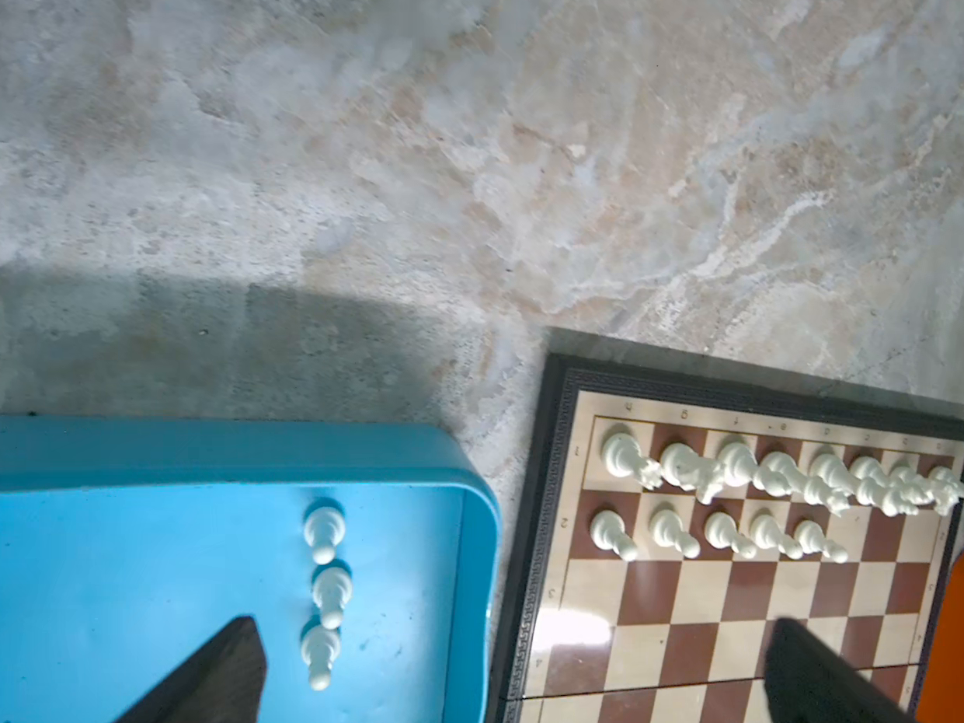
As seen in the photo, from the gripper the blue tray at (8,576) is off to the left.
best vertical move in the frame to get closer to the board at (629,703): down
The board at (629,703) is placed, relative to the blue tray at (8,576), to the right in this shot.
